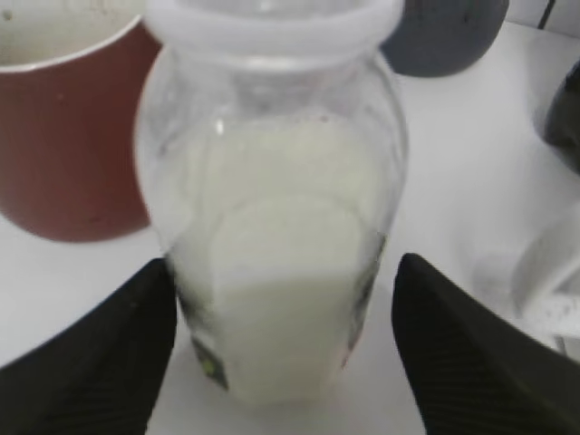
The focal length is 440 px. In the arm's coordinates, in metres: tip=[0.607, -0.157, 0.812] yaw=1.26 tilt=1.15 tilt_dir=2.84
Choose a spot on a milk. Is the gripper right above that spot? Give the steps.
Milk: at (272, 263)
Spot straight below the gripper: (286, 358)
Error right in the picture ≈ -0.003 m
Error up in the picture ≈ -0.014 m (as if seen from straight overhead; perspective puts the point's pixel above the landing spot)
Picture right, in the arm's axes = (cos(yaw), sin(yaw)) = (cos(1.26), sin(1.26)) = (0.306, 0.952)
Picture up, in the arm's axes = (-sin(yaw), cos(yaw)) = (-0.952, 0.306)
Move = error right × picture right + error up × picture up = -0.003 × (0.306, 0.952) + (-0.014) × (-0.952, 0.306) = (0.012, -0.007) m
Goal = tip + move = (0.607, -0.157) + (0.012, -0.007) = (0.619, -0.164) m
Length of the move = √(0.012² + (-0.007)²) = 0.014 m
Lined up (within 0.02 m)? 0.014 < 0.02, so yes
